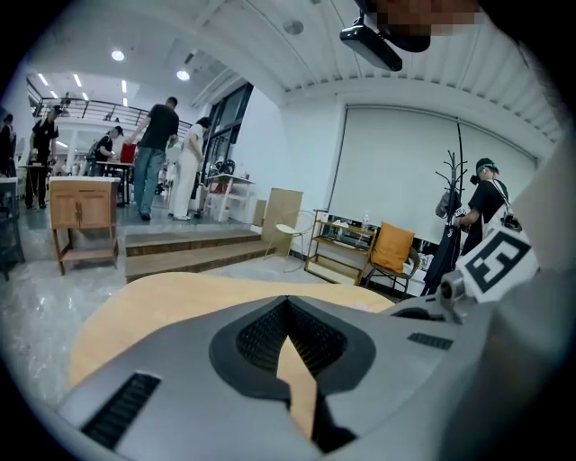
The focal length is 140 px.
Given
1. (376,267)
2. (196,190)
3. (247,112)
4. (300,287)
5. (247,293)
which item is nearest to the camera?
(247,293)

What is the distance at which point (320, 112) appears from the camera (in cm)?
173.0

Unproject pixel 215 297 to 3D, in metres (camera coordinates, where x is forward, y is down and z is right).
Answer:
(0.354, 0.201, -0.209)

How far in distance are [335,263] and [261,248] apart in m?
1.027

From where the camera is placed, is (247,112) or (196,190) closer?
(196,190)

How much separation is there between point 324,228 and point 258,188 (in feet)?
4.587

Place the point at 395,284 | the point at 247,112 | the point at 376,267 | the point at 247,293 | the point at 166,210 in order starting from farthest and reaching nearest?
the point at 247,112 > the point at 166,210 > the point at 395,284 > the point at 376,267 > the point at 247,293

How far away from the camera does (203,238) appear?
1.494 metres

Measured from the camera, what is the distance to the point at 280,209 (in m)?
2.181

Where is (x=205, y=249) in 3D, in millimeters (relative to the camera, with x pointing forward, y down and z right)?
(1429, 231, -922)

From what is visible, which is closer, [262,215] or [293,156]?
[293,156]

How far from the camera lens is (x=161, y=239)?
113.6cm

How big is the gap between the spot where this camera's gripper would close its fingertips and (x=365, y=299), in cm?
56.0

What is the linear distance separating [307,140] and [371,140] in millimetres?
956

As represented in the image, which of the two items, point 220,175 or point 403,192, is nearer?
point 403,192

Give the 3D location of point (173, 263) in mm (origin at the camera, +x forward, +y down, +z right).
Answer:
(991, 298, -1000)

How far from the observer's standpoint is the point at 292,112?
2.004 meters

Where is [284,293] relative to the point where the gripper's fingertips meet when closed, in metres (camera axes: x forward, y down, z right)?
(0.344, 0.173, -0.012)

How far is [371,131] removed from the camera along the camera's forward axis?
1.533m

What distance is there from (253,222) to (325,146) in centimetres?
174.5

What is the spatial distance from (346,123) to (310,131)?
0.593 m

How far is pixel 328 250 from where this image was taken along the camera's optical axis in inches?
71.56

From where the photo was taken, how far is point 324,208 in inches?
74.33

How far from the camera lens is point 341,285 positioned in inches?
22.88

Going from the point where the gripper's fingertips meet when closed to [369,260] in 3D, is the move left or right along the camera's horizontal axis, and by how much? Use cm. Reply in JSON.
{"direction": "right", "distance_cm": 88.0}

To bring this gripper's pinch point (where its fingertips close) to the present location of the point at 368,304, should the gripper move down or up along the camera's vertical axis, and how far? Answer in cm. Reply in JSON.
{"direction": "down", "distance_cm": 24.6}

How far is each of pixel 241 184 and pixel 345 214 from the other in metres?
2.123
